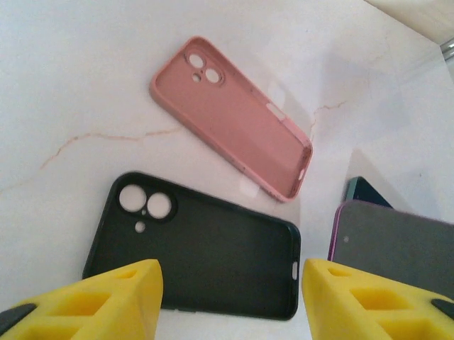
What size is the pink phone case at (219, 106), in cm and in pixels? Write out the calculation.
Real size: about 15.1 cm
Opposite edges: (169, 60), (302, 181)
Size in pixels = sqrt((302 - 169)^2 + (181 - 60)^2) = 180 px
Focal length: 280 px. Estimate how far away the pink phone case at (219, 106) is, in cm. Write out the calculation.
Depth = focal length * real size / size in pixels = 280 * 15.1 / 180 = 23.5 cm
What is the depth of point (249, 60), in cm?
27.1
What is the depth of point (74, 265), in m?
0.15
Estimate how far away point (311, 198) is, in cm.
26.0
